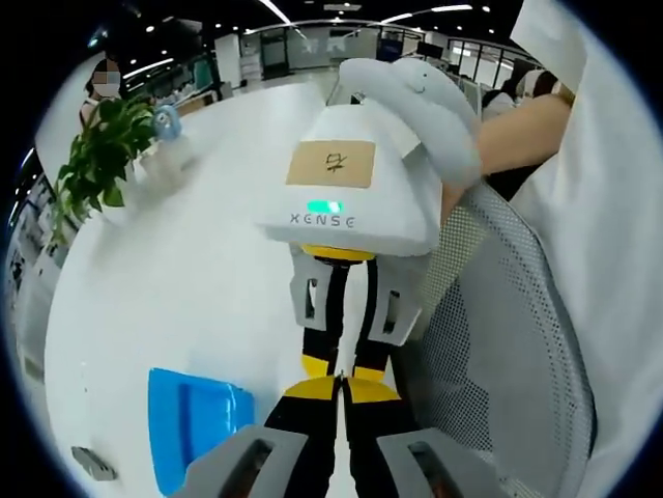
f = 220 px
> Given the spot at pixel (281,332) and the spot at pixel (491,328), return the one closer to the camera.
the spot at pixel (491,328)
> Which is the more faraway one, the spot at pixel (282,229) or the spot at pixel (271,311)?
the spot at pixel (271,311)
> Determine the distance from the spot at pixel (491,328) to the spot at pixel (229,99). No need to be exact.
about 160 centimetres
